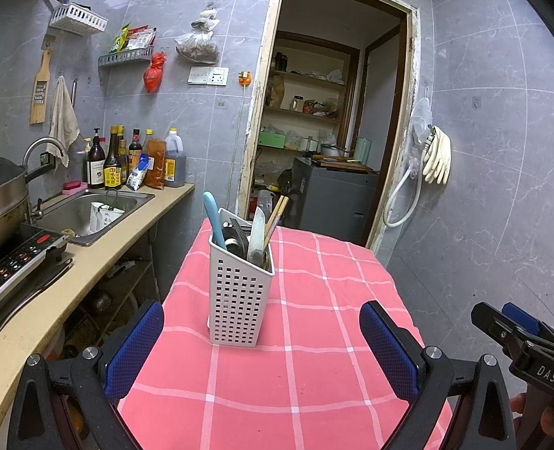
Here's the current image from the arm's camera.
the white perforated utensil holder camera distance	26.9 centimetres
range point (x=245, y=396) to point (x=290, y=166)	226.5 centimetres
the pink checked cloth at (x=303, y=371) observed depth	28.6 centimetres
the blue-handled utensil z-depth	24.9 centimetres
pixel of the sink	(x=89, y=210)
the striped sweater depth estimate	Not in the image
